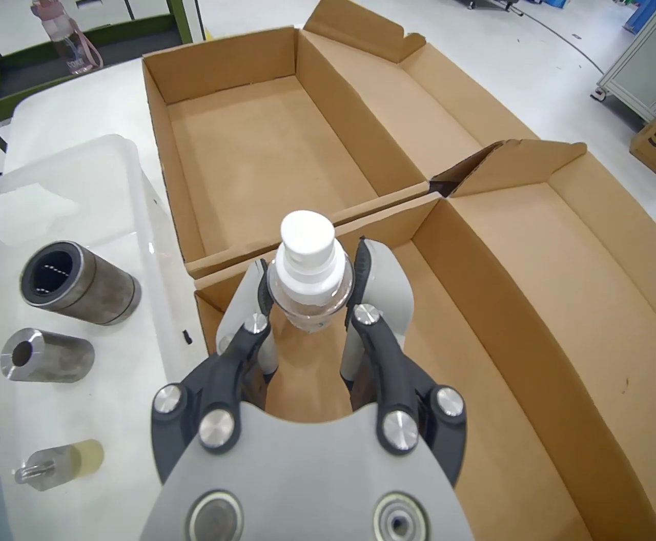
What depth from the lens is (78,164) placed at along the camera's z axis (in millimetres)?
181

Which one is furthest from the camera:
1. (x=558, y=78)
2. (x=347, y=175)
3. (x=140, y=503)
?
(x=558, y=78)

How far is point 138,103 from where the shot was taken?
1.146 feet

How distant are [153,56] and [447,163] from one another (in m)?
0.375

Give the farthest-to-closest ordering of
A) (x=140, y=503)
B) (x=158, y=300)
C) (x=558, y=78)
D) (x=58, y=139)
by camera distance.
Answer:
(x=558, y=78) → (x=58, y=139) → (x=140, y=503) → (x=158, y=300)

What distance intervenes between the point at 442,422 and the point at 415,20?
2.938 meters

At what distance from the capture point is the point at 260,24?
174.9cm

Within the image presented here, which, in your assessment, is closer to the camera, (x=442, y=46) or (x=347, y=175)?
(x=347, y=175)

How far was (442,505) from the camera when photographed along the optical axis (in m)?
0.045

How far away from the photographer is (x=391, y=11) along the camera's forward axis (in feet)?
6.569

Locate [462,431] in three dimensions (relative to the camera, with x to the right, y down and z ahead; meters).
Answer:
(0.038, 0.045, 0.061)

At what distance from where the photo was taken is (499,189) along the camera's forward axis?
9.22 inches

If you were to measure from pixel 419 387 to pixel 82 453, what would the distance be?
24.0 centimetres

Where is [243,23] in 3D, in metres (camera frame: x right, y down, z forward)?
(-0.576, -1.827, 1.753)

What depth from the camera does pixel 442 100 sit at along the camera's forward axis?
0.378m

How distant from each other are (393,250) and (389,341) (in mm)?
187

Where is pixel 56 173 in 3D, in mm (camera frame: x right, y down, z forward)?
(-205, -69, 177)

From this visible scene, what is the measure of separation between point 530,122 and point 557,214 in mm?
1720

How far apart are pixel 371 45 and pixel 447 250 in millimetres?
377

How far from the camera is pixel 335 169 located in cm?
29.7

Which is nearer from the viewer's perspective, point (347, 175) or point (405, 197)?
point (405, 197)

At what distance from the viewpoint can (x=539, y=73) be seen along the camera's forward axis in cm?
168.8

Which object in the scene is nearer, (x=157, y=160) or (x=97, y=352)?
(x=97, y=352)
